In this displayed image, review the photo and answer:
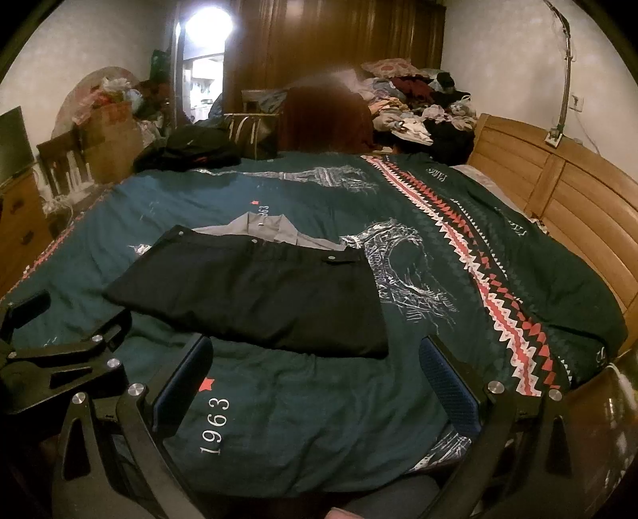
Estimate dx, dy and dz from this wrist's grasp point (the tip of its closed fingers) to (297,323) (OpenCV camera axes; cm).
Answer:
(-3.3, 5.0, 25.5)

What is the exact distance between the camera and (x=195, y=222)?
62.4 centimetres

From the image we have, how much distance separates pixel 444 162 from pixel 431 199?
2.172 feet

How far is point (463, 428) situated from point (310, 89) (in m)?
1.73

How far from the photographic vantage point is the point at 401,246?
1.978 feet

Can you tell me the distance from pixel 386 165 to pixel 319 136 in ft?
1.70

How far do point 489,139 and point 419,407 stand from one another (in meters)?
1.51

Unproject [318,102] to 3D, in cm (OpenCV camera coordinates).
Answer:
(0.5, -106.2, 133.0)

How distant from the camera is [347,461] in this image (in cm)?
24.0

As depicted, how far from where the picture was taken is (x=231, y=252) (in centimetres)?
50.9

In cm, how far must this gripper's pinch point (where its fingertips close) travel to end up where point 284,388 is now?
23.7

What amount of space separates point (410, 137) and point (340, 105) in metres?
0.50

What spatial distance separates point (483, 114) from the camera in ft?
3.53

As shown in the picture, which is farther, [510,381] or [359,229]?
[359,229]

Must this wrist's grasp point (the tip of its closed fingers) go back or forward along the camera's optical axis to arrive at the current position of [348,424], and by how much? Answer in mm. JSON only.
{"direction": "forward", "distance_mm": 152}

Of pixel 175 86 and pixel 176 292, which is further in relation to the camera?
pixel 175 86

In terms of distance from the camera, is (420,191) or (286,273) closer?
(286,273)

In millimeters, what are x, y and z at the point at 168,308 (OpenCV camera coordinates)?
(-254, 69, 362)

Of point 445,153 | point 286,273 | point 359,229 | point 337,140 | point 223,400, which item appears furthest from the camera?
point 337,140

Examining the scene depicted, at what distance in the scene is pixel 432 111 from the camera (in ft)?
4.16

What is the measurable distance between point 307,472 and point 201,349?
0.26 metres

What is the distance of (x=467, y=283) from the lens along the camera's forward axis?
512mm

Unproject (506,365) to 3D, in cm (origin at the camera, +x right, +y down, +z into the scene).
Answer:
(34.5, 17.8, 32.7)

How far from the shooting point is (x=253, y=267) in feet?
1.62

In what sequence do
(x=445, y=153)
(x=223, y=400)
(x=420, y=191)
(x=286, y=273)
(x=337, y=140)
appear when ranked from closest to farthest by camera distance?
(x=223, y=400)
(x=286, y=273)
(x=420, y=191)
(x=445, y=153)
(x=337, y=140)

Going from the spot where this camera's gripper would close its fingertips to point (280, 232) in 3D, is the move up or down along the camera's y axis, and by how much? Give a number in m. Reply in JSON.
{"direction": "up", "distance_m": 0.126}

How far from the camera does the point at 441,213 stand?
75.3 cm
